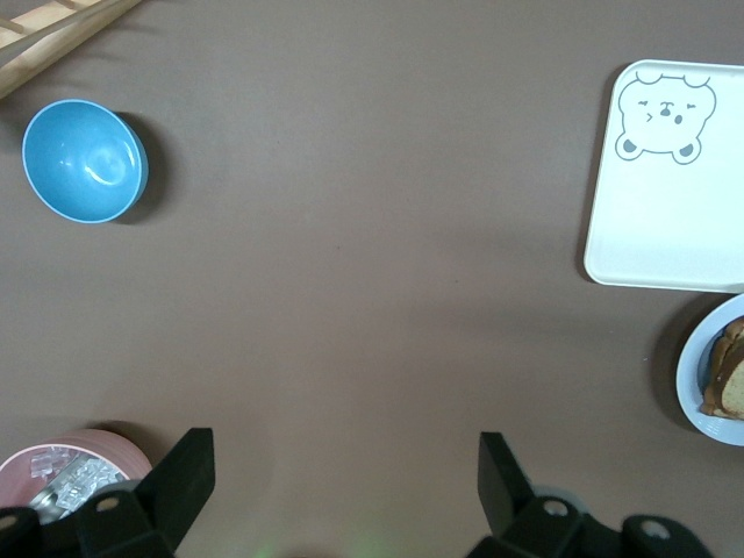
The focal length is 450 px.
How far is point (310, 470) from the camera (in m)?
0.645
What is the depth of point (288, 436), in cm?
63.3
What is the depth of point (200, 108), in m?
0.539
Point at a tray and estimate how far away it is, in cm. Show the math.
Location: (667, 212)
Endpoints: (663, 287), (678, 63)
Span in pixels = sqrt((678 - 663)^2 + (287 - 63)^2) = 225 px
Physical span ≈ 26.9 cm
Depth = focal length * physical span / span in pixels = 450 * 26.9 / 225 = 53.8 cm
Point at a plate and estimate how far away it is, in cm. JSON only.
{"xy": [693, 377], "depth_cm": 58.2}
